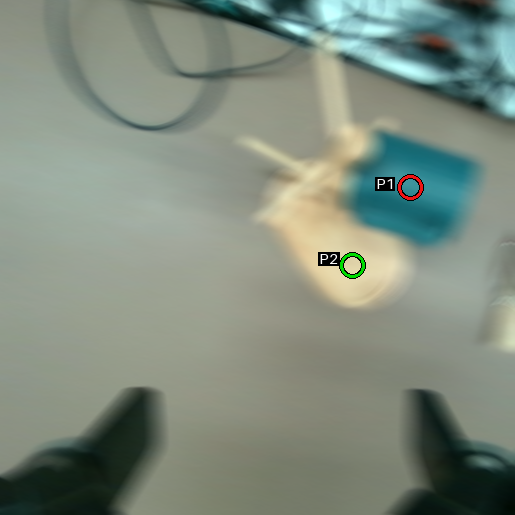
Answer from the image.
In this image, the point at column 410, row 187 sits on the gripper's right.
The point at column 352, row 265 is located 17.3 in from the end effector's fingertips.
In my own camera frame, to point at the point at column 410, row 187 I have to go up.
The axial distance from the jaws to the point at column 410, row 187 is 7.8 in.
